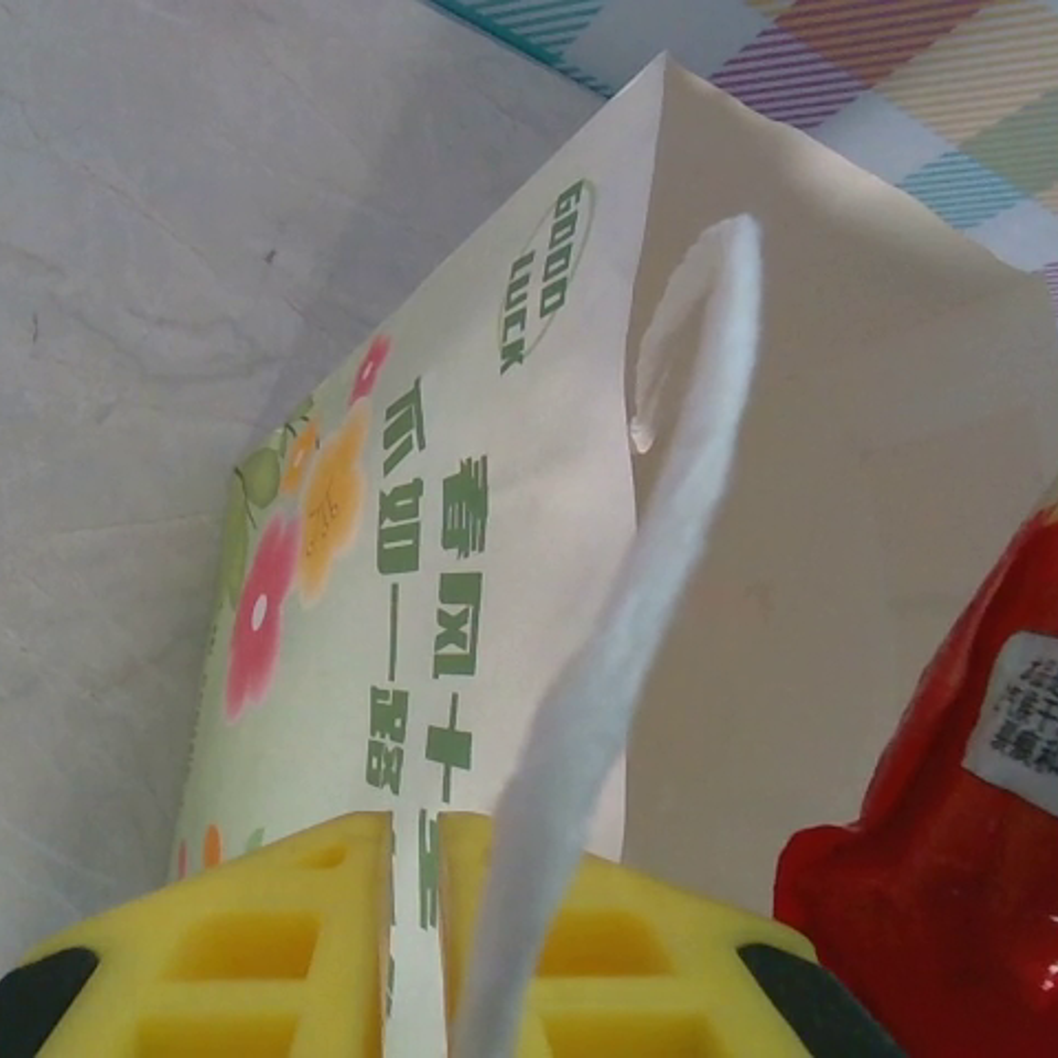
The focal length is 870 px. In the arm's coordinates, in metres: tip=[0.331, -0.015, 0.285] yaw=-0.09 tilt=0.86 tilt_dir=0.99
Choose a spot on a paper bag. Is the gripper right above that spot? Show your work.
Paper bag: at (428, 530)
Going straight down, the gripper lands at: (66, 803)
Gap right in the picture ≈ 0.034 m
Gap up in the picture ≈ 0.055 m
Picture right, in the arm's axes = (cos(yaw), sin(yaw)) = (cos(-0.09), sin(-0.09)) = (0.996, -0.090)
Picture up, in the arm's axes = (-sin(yaw), cos(yaw)) = (0.090, 0.996)
Move = gap right × picture right + gap up × picture up = 0.034 × (0.996, -0.090) + 0.055 × (0.090, 0.996) = (0.039, 0.052) m
Goal = tip + move = (0.331, -0.015) + (0.039, 0.052) = (0.370, 0.037) m
Distance to move = √(0.039² + 0.052²) = 0.065 m
Lined up (within 0.02 m)? 0.065 ≥ 0.02, so no
